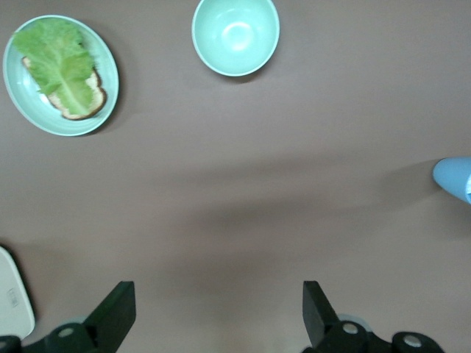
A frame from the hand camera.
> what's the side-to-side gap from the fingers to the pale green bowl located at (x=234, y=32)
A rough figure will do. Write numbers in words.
Four millimetres to the right
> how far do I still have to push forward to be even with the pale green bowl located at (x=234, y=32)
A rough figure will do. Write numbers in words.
Three hundred forty-three millimetres
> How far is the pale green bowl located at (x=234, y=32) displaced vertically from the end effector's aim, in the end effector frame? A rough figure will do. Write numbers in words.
Two hundred eighty-three millimetres up
